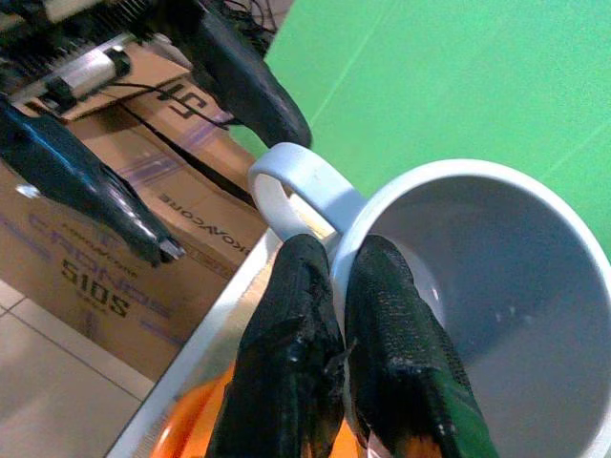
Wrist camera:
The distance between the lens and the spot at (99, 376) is 0.785 meters.
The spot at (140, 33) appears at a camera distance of 0.147 meters.
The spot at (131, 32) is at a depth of 0.143 meters.
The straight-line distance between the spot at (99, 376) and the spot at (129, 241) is 0.818 meters.
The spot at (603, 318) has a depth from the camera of 0.092 meters.
